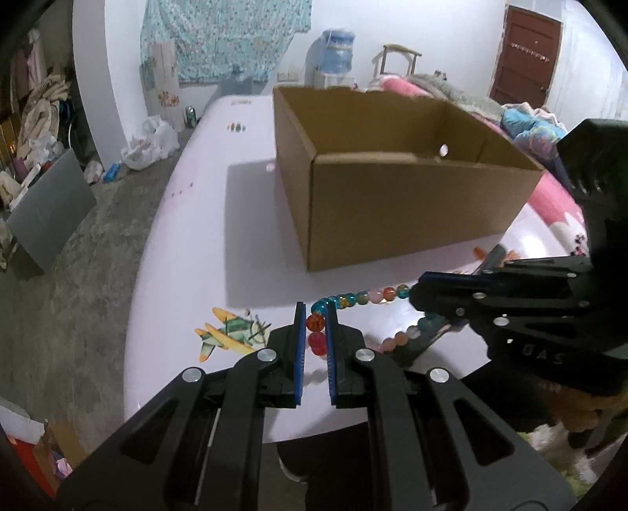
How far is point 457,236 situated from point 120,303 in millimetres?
968

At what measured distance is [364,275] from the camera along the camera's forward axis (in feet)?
0.705

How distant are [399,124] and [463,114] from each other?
116 mm

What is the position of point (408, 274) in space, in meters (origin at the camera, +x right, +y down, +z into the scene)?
(0.088, 0.023, 0.218)

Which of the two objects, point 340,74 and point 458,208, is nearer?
point 458,208

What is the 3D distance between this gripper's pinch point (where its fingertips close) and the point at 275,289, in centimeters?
7.7

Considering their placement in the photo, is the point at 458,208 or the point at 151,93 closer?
the point at 458,208

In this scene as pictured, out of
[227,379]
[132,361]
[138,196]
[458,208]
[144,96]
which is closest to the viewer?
[227,379]

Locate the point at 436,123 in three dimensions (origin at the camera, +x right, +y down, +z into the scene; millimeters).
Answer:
(218, -230, 353)

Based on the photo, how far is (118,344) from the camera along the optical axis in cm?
54.5

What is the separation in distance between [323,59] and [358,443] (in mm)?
2102

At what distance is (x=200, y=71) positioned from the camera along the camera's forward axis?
134.8 centimetres

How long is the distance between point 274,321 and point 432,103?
410 millimetres

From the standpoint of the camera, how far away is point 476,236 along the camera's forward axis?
0.253 meters

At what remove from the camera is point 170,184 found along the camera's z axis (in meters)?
0.291

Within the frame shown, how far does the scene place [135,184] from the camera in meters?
1.067

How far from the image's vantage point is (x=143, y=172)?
3.752ft

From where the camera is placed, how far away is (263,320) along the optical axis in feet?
0.592

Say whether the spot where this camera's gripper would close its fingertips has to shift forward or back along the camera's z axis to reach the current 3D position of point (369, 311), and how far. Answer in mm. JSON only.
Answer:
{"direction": "forward", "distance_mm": 62}

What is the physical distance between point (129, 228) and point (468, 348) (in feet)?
3.992

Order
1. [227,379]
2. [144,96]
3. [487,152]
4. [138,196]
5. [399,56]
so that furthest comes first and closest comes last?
1. [399,56]
2. [144,96]
3. [138,196]
4. [487,152]
5. [227,379]

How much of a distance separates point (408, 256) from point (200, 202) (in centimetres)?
24.3

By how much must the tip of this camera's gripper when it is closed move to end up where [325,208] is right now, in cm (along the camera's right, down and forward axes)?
(0.7, -6.4, 3.3)

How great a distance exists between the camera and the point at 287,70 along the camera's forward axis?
158.9 centimetres

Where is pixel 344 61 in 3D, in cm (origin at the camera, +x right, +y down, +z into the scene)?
(22.1, -146.3, 144.9)

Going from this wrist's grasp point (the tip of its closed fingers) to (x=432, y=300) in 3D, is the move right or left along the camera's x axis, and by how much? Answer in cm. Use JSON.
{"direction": "right", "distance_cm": 6.8}
